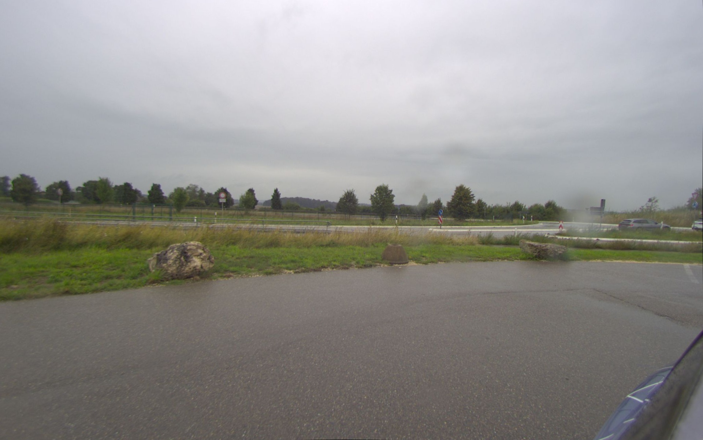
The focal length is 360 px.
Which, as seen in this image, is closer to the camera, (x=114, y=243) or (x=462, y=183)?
(x=114, y=243)

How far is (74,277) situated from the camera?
5.82m

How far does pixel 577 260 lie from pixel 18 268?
12.3 metres

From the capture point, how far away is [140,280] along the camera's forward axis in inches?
234

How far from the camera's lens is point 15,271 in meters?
5.84

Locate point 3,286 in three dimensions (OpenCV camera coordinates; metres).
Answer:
(-5.02, 0.99, 5.33)

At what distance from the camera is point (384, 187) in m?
44.9

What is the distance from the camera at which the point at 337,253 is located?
959 cm

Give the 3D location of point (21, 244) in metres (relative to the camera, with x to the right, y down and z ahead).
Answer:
(-6.47, 0.54, 7.23)

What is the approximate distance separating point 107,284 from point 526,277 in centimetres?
767

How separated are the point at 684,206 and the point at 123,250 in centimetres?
7427

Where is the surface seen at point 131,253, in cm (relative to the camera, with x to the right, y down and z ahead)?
(-447, 76, 754)

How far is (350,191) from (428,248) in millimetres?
65702

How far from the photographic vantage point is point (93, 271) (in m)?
6.14

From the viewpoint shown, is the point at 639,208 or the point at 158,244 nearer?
the point at 158,244

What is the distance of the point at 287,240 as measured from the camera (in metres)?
10.7

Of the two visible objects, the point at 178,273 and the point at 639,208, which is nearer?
the point at 178,273

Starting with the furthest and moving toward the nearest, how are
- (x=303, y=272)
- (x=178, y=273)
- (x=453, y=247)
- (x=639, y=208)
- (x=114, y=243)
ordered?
(x=639, y=208) → (x=453, y=247) → (x=114, y=243) → (x=303, y=272) → (x=178, y=273)

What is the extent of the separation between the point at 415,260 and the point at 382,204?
35.7m

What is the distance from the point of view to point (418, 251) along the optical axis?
1053 centimetres

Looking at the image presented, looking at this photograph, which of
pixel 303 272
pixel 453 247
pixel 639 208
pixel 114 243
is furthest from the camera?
pixel 639 208

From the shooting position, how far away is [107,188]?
79.4 m

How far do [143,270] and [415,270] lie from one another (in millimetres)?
5376
